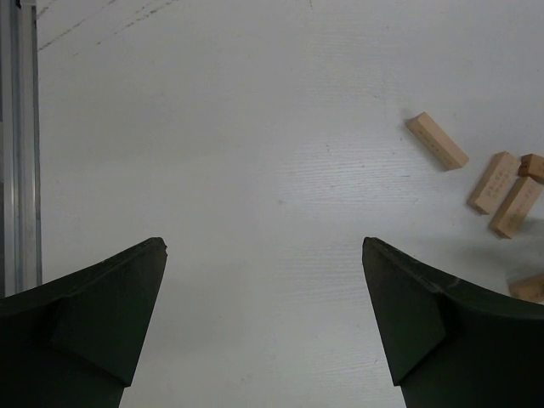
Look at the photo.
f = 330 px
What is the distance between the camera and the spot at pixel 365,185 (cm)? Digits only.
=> 37.9
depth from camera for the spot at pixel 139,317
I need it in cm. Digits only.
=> 12.5
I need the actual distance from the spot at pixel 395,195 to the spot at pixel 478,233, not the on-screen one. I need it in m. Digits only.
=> 0.114
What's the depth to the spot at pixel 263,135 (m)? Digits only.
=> 0.367
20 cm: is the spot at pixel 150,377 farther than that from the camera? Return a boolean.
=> true
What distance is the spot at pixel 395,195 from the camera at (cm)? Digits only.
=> 38.3
